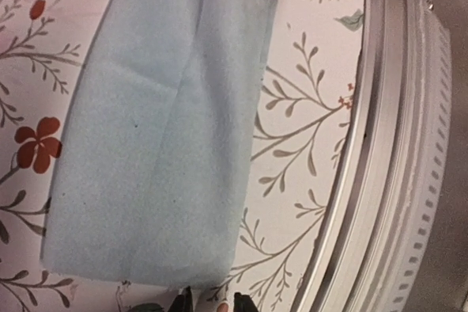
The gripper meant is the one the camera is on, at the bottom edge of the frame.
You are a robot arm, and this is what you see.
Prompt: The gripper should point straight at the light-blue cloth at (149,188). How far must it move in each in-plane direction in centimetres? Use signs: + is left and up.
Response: (2.2, 4.3)

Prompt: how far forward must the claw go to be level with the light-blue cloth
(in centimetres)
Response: 1.5

